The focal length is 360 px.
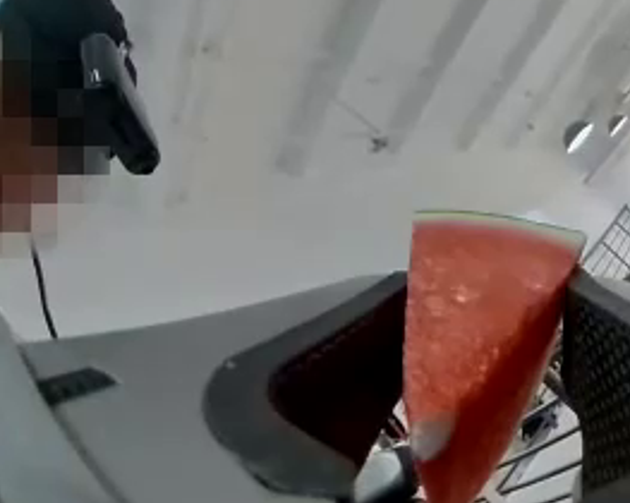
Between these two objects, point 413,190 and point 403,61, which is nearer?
point 403,61

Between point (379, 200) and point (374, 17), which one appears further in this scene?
point (379, 200)

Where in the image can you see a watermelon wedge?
[477,331]

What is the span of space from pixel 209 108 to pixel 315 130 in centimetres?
110.8

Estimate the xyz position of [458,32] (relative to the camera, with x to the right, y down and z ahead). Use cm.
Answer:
(131.7, -217.2, 303.2)

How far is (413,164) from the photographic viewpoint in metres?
4.603

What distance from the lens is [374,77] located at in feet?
10.302

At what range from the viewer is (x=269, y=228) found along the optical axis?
3925mm

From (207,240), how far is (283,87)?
1566mm

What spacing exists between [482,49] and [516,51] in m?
0.730

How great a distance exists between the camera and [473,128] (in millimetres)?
4490

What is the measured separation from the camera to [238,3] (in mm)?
1990

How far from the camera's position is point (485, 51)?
11.146ft

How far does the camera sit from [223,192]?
3475 millimetres

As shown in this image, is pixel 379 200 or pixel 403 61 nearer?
pixel 403 61

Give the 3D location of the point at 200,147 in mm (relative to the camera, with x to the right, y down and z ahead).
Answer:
(-889, -716, 2871)

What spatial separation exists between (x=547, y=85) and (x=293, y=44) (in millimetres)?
4061

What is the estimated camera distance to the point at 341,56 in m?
2.770
